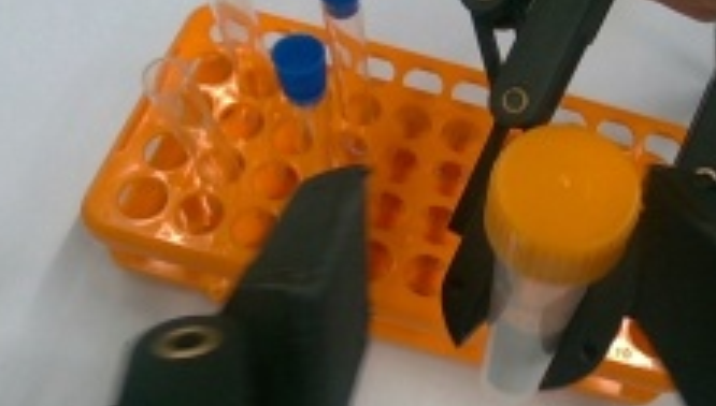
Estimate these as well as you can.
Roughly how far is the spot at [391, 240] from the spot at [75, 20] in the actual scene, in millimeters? 222 mm
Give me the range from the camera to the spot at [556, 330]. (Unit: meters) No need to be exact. 0.12 m
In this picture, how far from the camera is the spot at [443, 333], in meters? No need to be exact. 0.27 m
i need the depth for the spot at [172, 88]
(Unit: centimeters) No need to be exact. 23 cm
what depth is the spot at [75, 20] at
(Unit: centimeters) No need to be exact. 38 cm
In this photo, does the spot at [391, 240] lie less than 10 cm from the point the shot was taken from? No
